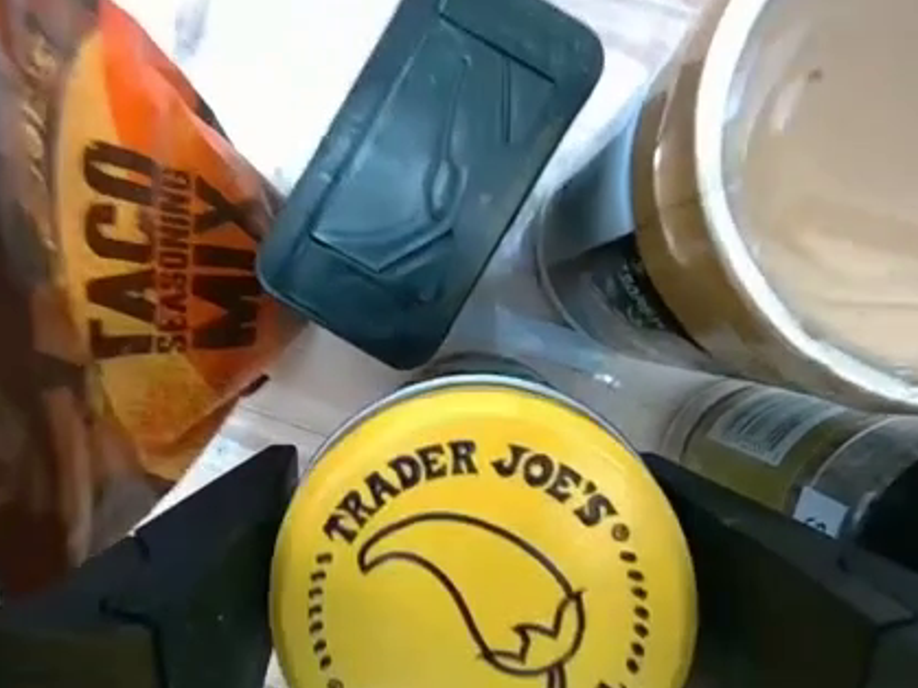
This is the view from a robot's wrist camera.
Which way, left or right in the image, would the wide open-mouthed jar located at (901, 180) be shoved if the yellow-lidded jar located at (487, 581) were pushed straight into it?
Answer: right
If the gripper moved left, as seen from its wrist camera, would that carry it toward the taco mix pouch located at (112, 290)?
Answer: yes
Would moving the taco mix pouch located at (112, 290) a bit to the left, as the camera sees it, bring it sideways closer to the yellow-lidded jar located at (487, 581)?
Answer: no
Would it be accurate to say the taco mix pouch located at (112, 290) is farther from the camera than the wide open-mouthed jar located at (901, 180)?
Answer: yes
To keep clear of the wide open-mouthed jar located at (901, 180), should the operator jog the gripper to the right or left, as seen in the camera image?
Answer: left
